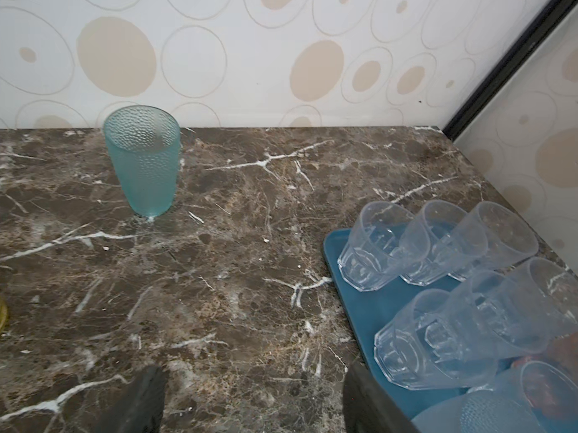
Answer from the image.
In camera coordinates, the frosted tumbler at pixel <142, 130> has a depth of 34.0 centimetres.
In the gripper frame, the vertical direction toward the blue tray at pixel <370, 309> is down.
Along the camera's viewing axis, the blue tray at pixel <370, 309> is 36.5 centimetres out.
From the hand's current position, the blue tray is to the right.
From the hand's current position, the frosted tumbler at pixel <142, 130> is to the left.
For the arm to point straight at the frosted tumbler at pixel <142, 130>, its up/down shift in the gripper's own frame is 2.7 centimetres up.
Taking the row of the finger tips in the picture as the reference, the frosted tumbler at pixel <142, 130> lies above it.
